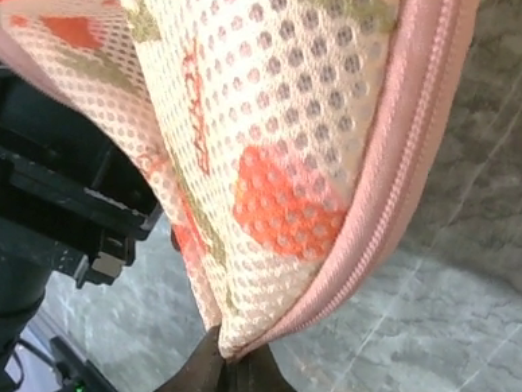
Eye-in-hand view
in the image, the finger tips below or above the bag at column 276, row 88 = below
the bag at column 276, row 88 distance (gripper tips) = 8.3 centimetres
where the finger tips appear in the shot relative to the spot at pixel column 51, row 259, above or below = below
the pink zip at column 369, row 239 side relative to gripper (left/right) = right
